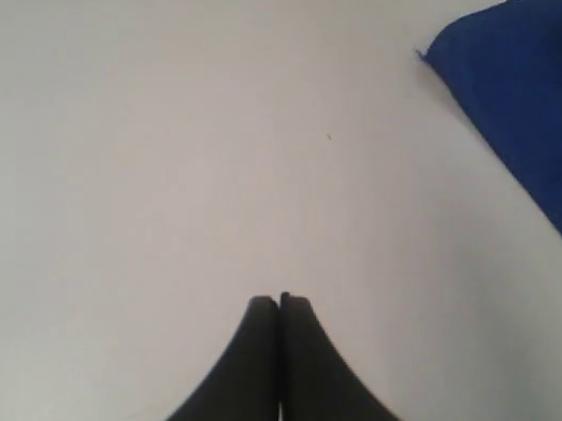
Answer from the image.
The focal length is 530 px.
> Q: distance between the spot at 491,170 and the spot at 270,200 (cm)?
17.2
> Estimate the camera's range to the spot at 422,338. Answer in cm.
35.1
> If you measured straight from the spot at 221,340 to the spot at 422,338 with a ruler, what would you get (cm)?
13.1
> whats closer to the camera the spot at 537,416 or the spot at 75,90
spot at 537,416
> How far do you reckon the spot at 75,90 is from the spot at 231,194 (cm)?
15.4
